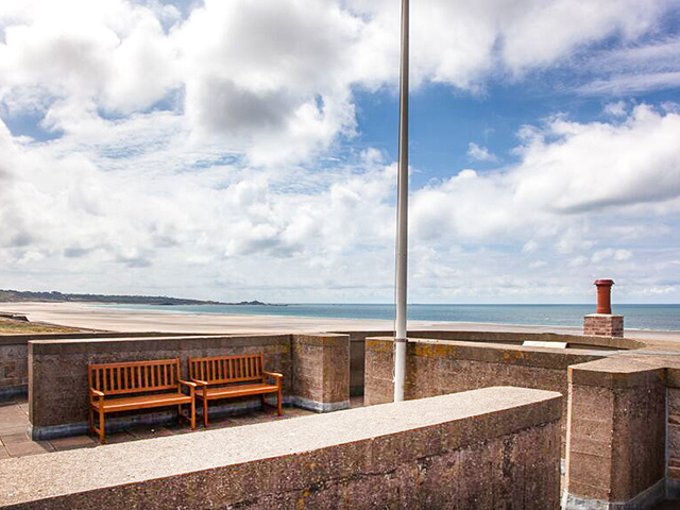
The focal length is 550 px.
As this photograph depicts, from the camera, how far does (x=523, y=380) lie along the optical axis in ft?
19.6

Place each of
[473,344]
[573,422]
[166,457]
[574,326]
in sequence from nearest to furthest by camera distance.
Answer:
[166,457] → [573,422] → [473,344] → [574,326]

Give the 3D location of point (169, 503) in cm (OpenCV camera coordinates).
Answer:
(-62, 91, 202)

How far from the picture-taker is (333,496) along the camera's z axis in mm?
2451

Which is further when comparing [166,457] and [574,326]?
[574,326]

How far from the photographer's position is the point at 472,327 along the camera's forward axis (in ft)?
213

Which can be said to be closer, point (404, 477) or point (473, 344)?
point (404, 477)

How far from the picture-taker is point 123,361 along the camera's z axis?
8.13 m

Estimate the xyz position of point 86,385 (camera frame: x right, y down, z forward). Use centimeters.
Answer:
(-358, 184, 777)

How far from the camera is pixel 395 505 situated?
2.69m

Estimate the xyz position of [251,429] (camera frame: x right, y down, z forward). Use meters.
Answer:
(-0.44, 0.87, 2.74)

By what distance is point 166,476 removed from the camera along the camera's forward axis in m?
2.02

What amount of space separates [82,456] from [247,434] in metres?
0.72

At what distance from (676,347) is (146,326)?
56531 mm

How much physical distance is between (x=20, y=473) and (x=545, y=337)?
1021cm

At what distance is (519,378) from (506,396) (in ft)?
8.46

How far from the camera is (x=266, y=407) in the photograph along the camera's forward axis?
30.4 ft

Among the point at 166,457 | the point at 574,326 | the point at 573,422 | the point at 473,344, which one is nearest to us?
the point at 166,457

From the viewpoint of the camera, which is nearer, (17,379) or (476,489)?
(476,489)

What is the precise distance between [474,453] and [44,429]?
258 inches

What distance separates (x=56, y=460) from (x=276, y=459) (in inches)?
33.8

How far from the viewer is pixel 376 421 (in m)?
2.87

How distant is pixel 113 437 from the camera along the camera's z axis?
24.7ft
